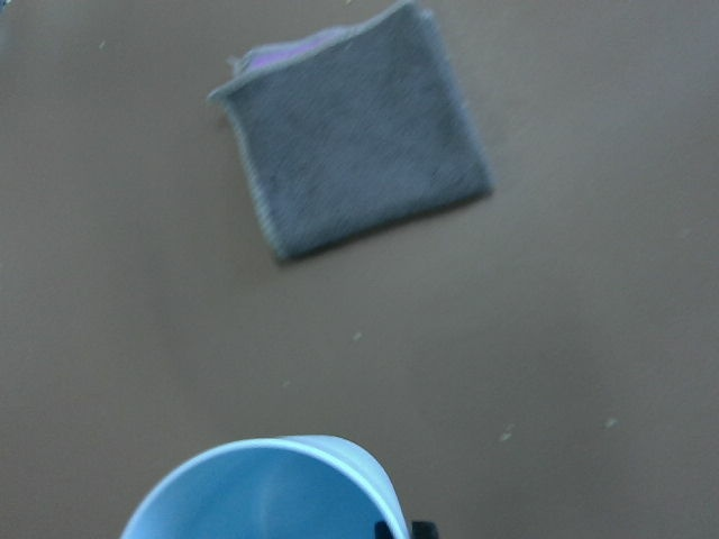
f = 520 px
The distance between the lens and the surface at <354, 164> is twenty-eight centimetres.
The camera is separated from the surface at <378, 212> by twenty-seven centimetres.
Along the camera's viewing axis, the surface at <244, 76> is thirty-one centimetres out.
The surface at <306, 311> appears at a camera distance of twenty-eight centimetres.
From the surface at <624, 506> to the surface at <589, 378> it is six centimetres.
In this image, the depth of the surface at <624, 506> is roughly twenty-two centimetres.
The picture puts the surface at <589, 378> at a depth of twenty-four centimetres.
